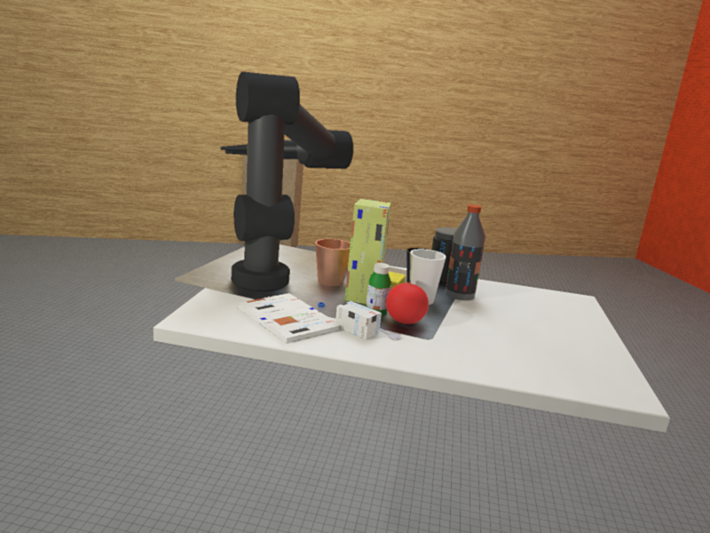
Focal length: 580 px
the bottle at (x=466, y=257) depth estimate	4.2 feet.
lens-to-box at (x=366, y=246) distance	3.9 feet.
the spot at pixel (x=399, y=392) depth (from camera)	8.2 feet.
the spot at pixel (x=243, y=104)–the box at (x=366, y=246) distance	1.2 feet.
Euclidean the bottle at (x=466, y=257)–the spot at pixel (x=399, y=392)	4.4 feet.
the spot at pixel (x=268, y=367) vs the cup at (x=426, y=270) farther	The spot at pixel (x=268, y=367).
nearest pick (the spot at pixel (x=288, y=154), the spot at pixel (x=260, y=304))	The spot at pixel (x=260, y=304).
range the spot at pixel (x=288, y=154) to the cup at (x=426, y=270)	1.7 feet.
